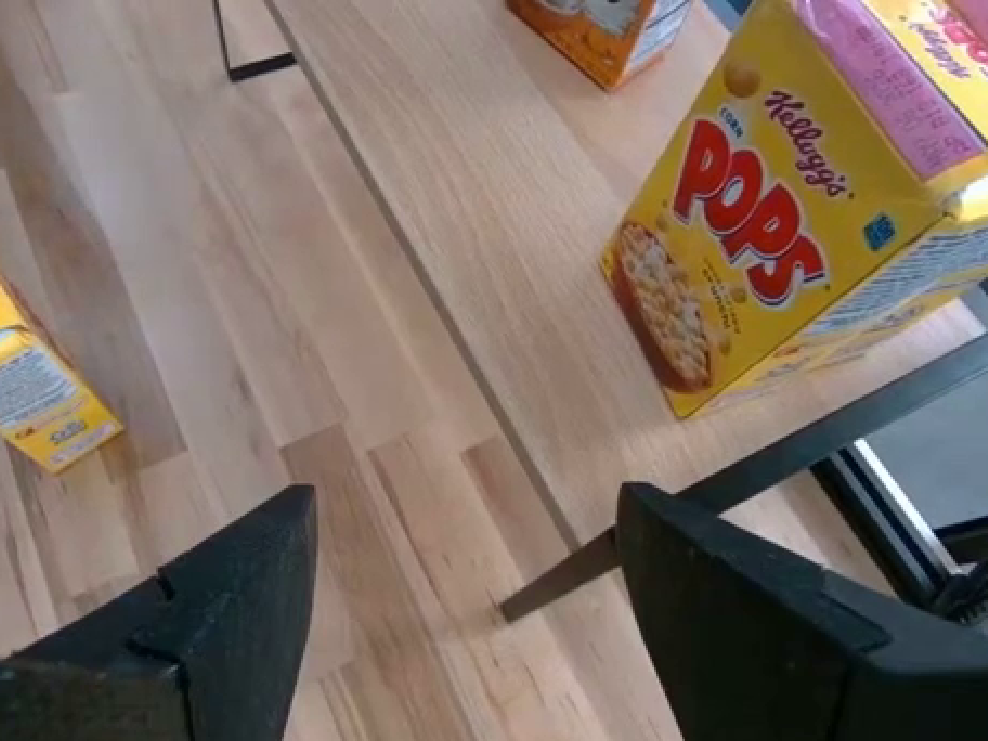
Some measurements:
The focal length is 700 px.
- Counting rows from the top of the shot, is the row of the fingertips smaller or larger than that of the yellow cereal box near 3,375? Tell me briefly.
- The row number is larger for the fingertips.
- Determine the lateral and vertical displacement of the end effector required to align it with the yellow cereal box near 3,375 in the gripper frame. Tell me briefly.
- The gripper should go 17.4cm left and 3.7cm down.
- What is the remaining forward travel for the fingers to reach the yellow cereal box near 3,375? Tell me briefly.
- About 16.8cm.
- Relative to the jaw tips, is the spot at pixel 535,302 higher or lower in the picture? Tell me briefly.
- The spot at pixel 535,302 is higher in the picture.
